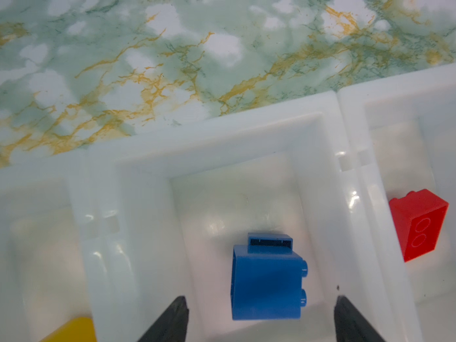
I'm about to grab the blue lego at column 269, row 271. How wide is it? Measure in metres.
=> approximately 0.039 m
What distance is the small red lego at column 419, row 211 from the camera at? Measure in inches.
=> approximately 6.2 in
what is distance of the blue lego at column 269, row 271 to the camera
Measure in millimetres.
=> approximately 122 mm
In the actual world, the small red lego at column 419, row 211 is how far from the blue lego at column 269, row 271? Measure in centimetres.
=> approximately 11.7 cm
